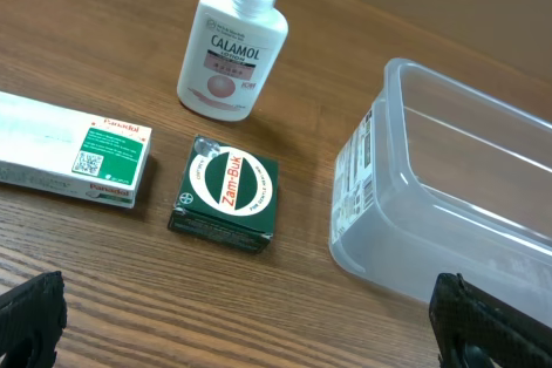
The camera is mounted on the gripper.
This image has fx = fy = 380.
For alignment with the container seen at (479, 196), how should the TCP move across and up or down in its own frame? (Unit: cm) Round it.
Right: 20 centimeters; down: 11 centimeters
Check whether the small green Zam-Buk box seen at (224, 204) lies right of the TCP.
No
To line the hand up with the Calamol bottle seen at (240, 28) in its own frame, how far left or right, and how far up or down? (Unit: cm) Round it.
Left: 1 centimeter; up: 4 centimeters
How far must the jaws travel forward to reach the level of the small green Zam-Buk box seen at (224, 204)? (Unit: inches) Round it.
5 inches
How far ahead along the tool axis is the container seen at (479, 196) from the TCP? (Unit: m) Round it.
0.22 meters
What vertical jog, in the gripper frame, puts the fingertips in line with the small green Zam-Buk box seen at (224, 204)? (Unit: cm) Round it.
Down: 5 centimeters
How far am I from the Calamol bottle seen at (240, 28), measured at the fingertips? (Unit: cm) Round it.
19 centimeters
